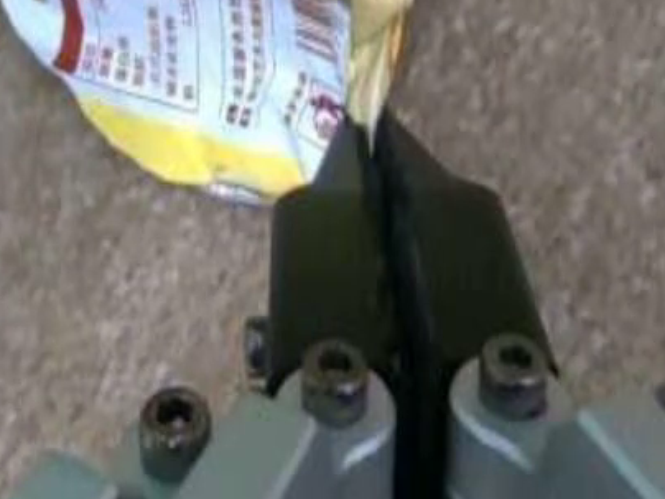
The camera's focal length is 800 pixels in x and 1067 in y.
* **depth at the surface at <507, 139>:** 14.5 centimetres.
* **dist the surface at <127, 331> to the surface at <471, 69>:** 7.6 centimetres.
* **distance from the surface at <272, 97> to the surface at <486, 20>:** 4.3 centimetres.
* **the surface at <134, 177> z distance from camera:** 16.4 centimetres.
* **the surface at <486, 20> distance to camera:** 15.3 centimetres.
